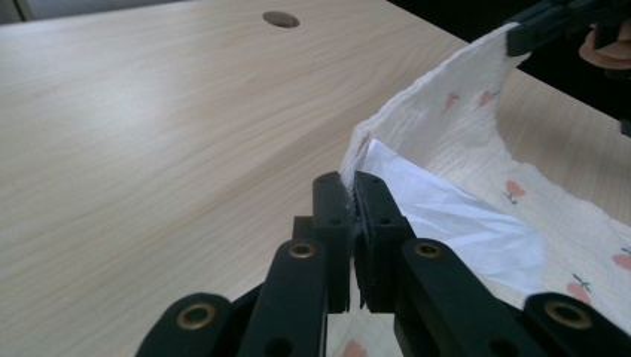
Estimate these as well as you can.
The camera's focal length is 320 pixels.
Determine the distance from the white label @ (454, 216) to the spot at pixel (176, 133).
22.6 centimeters
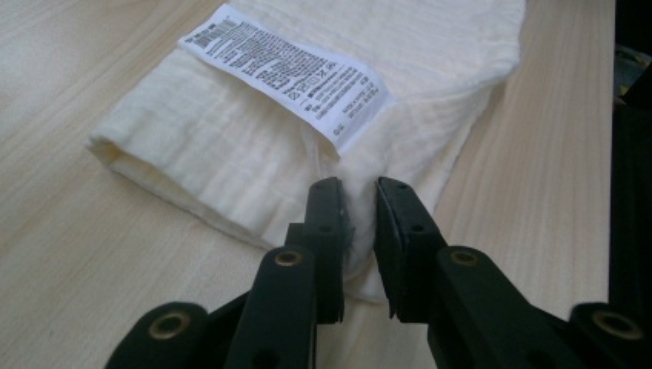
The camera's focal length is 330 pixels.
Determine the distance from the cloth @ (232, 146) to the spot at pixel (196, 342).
6.5 centimeters
